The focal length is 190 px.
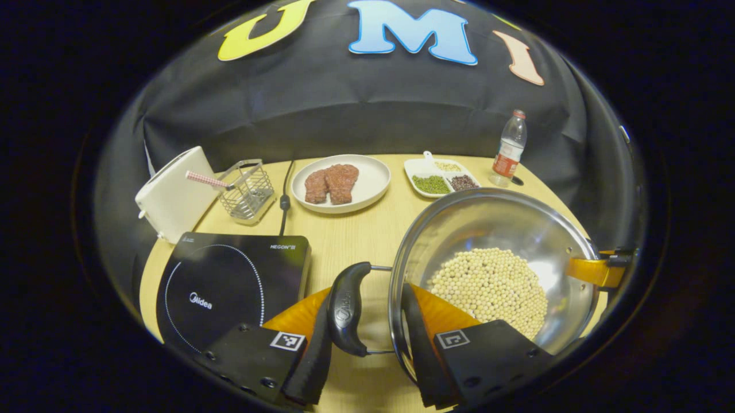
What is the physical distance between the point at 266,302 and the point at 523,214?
33.6 centimetres

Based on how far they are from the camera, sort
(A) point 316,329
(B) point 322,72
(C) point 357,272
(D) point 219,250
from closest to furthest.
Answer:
(A) point 316,329 → (C) point 357,272 → (D) point 219,250 → (B) point 322,72

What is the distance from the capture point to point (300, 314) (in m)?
0.090

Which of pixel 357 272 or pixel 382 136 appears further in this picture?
pixel 382 136

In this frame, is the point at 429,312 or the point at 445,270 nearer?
the point at 429,312

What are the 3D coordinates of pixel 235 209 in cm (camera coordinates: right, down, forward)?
(-26.8, 0.2, 30.3)

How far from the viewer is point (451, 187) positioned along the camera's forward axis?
0.348 metres

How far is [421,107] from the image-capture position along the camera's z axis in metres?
0.410

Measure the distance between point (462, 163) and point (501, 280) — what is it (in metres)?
0.407

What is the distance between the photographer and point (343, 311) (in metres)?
0.094

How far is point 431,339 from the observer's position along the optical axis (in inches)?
2.45

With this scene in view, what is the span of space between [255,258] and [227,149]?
0.514 m

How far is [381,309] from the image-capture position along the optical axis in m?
0.192

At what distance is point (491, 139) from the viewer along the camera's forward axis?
45.5 centimetres

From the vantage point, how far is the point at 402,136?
47.6 centimetres

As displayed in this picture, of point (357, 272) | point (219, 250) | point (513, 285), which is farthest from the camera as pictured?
point (219, 250)

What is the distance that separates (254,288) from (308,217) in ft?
0.624

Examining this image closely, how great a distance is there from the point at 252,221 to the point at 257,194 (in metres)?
0.061

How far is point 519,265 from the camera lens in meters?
0.177

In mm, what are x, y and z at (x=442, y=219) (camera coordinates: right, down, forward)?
(78, 13, 180)

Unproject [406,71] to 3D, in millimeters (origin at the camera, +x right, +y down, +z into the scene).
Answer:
(98, -398, 338)

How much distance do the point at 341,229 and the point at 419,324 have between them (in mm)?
242

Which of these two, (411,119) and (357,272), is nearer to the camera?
(357,272)
